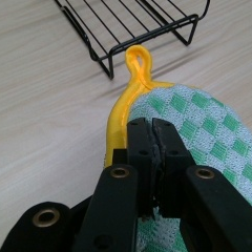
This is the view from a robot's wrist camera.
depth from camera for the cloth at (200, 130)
131 millimetres

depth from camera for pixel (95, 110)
233 millimetres

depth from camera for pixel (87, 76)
254 millimetres

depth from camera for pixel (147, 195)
82 millimetres

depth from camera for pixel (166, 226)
92 millimetres

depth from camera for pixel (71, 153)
210 millimetres

